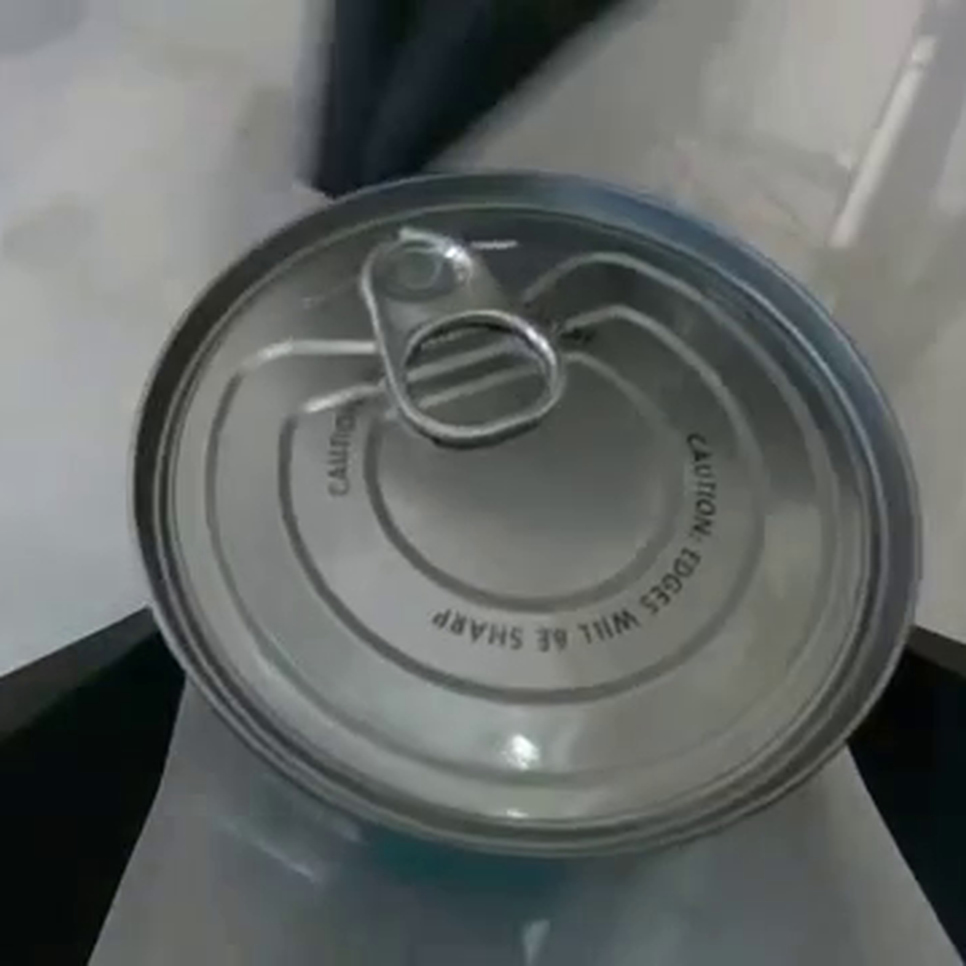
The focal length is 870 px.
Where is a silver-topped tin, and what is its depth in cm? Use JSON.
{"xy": [524, 492], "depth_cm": 9.6}
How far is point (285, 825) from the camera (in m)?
0.107
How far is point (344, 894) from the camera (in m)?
0.104
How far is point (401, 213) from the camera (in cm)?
10.3
